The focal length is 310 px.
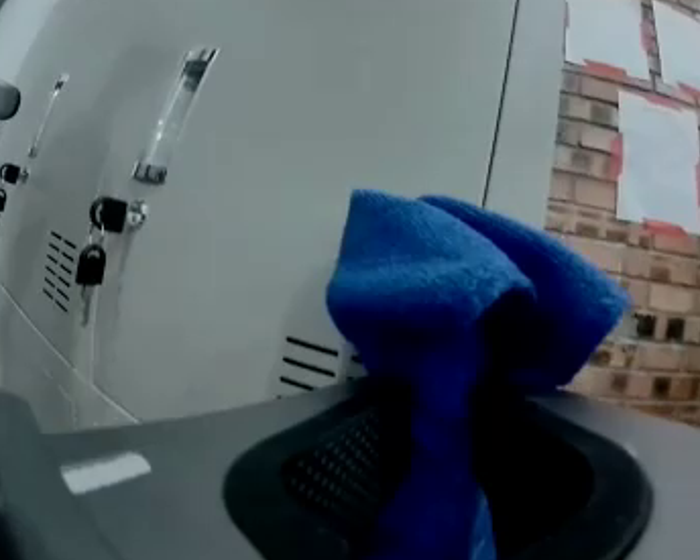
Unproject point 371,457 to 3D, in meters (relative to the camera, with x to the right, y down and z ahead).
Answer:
(0.004, 0.051, 0.086)

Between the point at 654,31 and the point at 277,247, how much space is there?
3.196 ft

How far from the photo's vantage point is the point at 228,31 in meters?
0.193

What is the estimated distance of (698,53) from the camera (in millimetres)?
307

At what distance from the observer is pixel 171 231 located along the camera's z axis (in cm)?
19.7

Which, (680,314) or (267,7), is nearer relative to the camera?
(267,7)

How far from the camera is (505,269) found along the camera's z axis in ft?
0.249

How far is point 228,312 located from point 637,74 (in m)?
0.860

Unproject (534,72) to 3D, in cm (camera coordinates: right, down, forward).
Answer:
(9.4, -11.1, 12.0)

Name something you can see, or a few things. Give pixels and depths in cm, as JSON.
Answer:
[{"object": "door", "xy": [340, 149], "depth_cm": 15.7}, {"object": "blue cloth", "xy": [454, 371], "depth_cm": 9.0}]

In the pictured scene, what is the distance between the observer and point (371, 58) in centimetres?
15.3

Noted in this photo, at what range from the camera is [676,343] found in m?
0.393

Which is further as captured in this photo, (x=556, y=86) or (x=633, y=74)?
(x=633, y=74)

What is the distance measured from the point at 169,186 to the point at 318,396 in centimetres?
18.3

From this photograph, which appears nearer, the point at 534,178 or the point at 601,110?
the point at 534,178

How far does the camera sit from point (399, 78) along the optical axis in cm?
14.6

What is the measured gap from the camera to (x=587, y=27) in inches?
16.58

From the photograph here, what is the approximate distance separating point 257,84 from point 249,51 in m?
0.034
